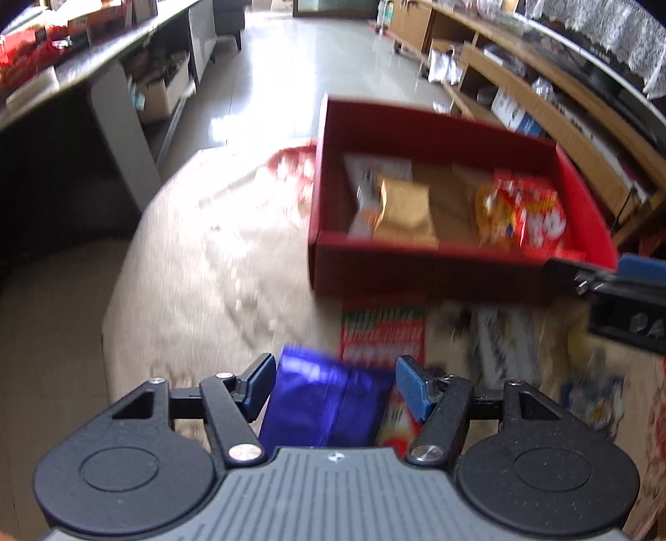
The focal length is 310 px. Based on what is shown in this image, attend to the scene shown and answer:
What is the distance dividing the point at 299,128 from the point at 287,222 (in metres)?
0.67

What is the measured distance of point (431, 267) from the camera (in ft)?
0.62

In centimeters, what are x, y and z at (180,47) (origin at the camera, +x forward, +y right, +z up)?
(61.0, -45.4, 70.5)

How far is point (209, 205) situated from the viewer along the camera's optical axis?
0.871 feet

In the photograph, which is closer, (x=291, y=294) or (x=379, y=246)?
(x=379, y=246)

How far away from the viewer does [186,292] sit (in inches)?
8.83

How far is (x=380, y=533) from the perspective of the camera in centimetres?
3.9

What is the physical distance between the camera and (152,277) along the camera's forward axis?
0.745ft

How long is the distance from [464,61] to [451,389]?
104.8 centimetres

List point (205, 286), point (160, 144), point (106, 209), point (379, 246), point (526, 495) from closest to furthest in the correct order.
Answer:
1. point (526, 495)
2. point (379, 246)
3. point (205, 286)
4. point (106, 209)
5. point (160, 144)

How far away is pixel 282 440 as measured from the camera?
0.557 ft

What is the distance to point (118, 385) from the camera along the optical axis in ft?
0.61

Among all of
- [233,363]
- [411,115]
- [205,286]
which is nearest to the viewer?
[233,363]

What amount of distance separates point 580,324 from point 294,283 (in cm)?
24.9

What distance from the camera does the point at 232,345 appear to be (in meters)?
0.21

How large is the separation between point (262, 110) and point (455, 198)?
0.81 m

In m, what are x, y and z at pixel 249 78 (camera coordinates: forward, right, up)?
(0.975, -0.338, 0.824)

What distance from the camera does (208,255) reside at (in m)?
0.24

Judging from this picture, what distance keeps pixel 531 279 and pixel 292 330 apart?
18.1 centimetres

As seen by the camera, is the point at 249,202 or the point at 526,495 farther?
the point at 249,202

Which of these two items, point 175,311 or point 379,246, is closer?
point 379,246

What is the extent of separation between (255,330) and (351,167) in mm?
174

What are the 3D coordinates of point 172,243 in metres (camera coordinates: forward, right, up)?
(0.244, -0.144, 0.040)
